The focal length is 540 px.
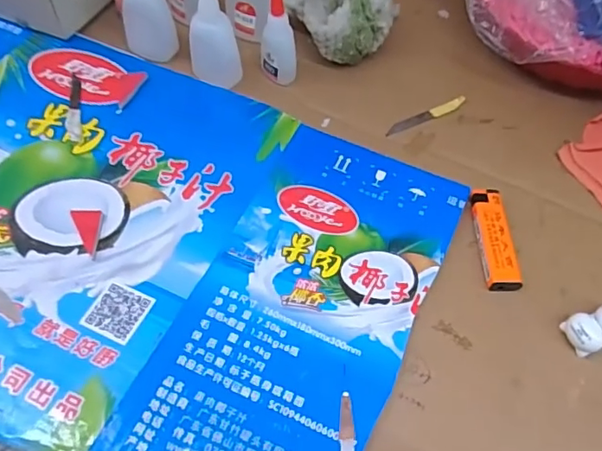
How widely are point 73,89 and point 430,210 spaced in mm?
308

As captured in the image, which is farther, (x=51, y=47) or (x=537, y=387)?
(x=51, y=47)

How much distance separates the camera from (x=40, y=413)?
322 millimetres

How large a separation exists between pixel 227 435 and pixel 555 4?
41.7 centimetres

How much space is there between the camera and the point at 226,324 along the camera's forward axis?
1.164 feet

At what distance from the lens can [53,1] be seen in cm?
45.3

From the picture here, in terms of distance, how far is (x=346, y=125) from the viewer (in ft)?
1.48

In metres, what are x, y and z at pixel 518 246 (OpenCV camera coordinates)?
(0.162, 0.016, 0.392)

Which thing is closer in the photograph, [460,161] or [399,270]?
[399,270]

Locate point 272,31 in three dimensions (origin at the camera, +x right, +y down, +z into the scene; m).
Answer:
(-0.023, -0.157, 0.436)

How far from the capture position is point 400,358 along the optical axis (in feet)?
1.12

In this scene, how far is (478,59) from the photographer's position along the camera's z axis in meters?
0.50

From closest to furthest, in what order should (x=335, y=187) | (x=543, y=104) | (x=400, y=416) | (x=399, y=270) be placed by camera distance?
(x=400, y=416)
(x=399, y=270)
(x=335, y=187)
(x=543, y=104)

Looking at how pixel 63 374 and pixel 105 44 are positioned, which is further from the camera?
pixel 105 44

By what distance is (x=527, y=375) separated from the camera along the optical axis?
344mm

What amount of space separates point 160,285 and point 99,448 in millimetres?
105

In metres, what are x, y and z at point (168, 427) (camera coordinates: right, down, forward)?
(-0.078, 0.119, 0.320)

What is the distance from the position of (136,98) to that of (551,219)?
0.35 meters

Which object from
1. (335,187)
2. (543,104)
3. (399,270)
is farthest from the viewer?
(543,104)

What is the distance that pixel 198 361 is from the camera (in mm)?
341

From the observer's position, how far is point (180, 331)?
13.83 inches

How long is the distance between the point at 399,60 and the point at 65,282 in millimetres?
333

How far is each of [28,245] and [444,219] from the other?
296 mm
